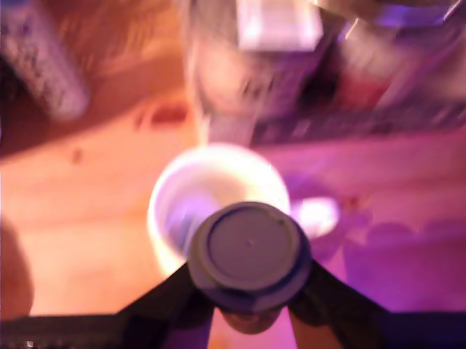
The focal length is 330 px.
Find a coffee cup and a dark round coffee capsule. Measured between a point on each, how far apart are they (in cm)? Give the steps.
Coffee cup: at (210, 174), depth ~ 22.1 cm
Dark round coffee capsule: at (250, 253), depth ~ 8.1 cm
Gap across the image ~ 2.7 cm
Depth gap = 22.1 - 8.1 = 14.0 cm
Total distance = sqrt(gap across the image**2 + depth gap**2) = sqrt(2.7**2 + 14.0**2) = 14.3 cm
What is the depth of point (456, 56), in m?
0.261
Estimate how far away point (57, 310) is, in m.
0.245
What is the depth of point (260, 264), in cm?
7.9
